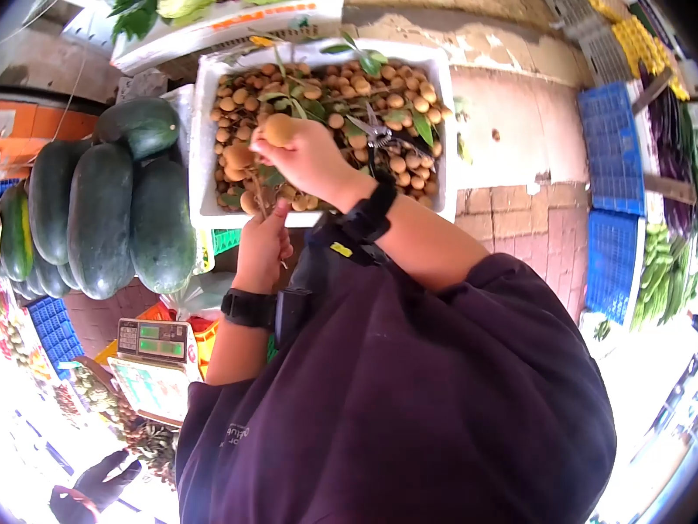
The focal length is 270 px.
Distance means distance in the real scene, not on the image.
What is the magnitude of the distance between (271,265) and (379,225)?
0.126 metres

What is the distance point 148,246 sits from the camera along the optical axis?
38.7 centimetres

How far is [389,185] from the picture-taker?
229 millimetres

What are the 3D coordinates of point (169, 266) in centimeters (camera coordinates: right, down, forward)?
(-33.2, 0.9, 41.6)

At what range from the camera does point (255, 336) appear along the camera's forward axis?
26.1 cm

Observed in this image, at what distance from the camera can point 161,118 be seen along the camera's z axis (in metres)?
0.370

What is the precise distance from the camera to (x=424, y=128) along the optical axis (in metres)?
0.414

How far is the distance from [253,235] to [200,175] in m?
0.322

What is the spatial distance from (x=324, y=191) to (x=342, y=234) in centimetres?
5.8

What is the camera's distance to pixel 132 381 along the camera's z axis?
1.661 ft

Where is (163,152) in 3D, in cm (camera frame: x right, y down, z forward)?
(-39.3, -23.6, 43.8)

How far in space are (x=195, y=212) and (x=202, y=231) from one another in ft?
0.161

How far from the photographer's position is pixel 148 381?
506 mm

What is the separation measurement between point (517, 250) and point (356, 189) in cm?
110.3

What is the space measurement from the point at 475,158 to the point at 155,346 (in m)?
1.175

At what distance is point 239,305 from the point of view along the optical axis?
0.838ft

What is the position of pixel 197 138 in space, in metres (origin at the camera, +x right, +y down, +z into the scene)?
(-0.295, -0.245, 0.426)

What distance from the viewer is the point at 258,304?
0.266 meters
